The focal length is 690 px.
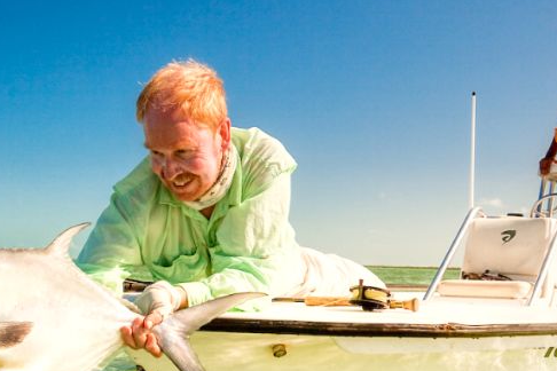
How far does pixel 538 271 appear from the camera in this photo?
5.47 meters

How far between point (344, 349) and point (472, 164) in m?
3.60

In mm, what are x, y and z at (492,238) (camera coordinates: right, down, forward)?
(1849, 464, 5939)

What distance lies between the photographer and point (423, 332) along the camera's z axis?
3.37 metres

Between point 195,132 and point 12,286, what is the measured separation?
40.5 inches

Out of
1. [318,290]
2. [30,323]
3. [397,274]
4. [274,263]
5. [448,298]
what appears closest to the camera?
[30,323]

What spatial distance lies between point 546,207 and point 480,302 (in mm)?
3059

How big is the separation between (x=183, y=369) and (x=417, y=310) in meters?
1.77

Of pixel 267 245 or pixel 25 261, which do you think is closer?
pixel 25 261

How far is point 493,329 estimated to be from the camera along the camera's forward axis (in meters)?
3.65

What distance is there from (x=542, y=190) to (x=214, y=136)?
5.66 metres

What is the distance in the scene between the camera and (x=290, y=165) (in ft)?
10.6

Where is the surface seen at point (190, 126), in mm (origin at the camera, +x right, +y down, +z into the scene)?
(-358, -236, 2894)

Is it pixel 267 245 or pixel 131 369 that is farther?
pixel 131 369

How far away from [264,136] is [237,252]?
582 mm

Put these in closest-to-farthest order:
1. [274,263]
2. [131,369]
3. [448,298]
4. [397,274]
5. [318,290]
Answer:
[274,263] → [318,290] → [448,298] → [131,369] → [397,274]

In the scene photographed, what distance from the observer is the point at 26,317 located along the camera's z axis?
218 cm

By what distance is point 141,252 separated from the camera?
3.41m

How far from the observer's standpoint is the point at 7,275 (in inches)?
86.6

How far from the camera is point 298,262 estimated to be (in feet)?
12.8

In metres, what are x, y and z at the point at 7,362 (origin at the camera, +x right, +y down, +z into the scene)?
(-0.84, 0.55, 2.11)

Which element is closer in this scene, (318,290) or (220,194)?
(220,194)

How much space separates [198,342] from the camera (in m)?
3.11
